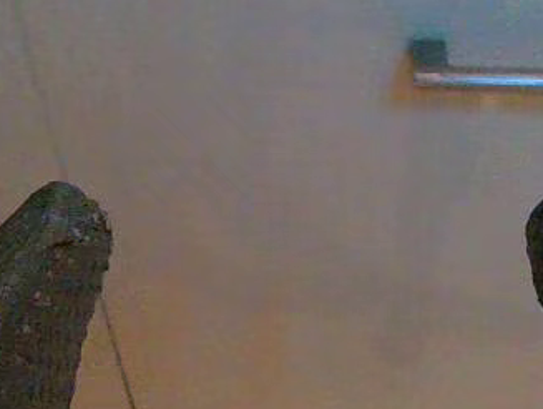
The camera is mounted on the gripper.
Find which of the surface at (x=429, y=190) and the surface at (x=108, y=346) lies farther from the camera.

the surface at (x=108, y=346)

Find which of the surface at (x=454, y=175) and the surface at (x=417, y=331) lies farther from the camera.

the surface at (x=417, y=331)

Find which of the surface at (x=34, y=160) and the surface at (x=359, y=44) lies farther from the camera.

the surface at (x=34, y=160)

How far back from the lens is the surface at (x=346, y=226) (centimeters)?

36.0 cm

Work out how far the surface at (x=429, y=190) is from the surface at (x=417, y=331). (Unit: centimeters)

11.0 cm

